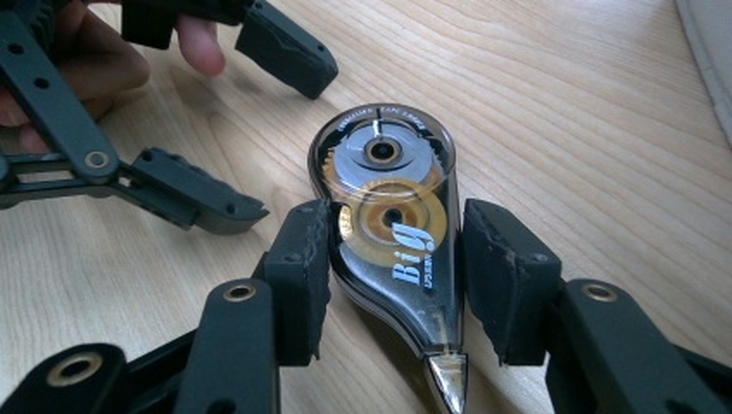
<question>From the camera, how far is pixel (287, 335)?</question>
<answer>Estimated at 7.1cm.</answer>
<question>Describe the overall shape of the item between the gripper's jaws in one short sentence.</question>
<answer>It is shaped like a teardrop, rounded at one end and narrowing to a tip at the other.</answer>
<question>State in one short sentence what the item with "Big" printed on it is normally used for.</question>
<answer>It is used to cover writing mistakes on paper with correction tape.</answer>
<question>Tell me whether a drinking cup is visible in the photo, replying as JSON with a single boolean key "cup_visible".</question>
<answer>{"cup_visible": false}</answer>
